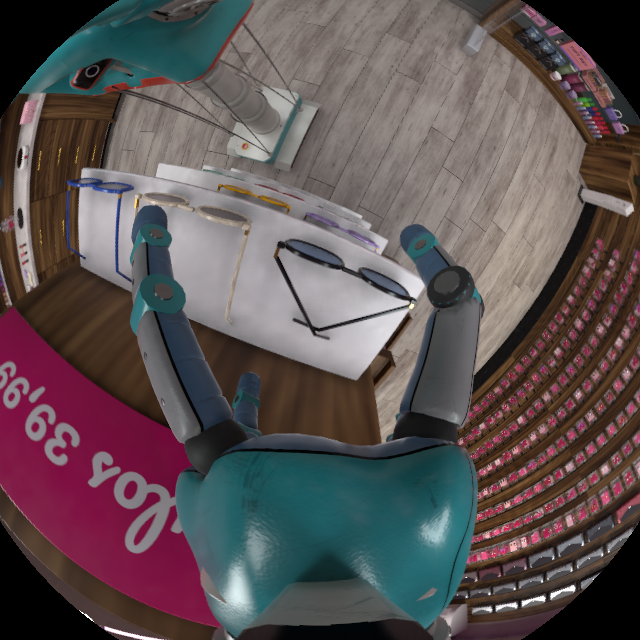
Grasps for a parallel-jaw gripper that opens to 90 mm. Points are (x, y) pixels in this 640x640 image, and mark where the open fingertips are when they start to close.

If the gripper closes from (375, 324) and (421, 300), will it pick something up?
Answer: No

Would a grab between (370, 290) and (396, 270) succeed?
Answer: Yes

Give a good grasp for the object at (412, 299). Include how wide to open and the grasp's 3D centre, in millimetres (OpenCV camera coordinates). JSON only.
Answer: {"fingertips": [[348, 286], [385, 257]], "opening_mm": 47, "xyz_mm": [46, -46, 214]}

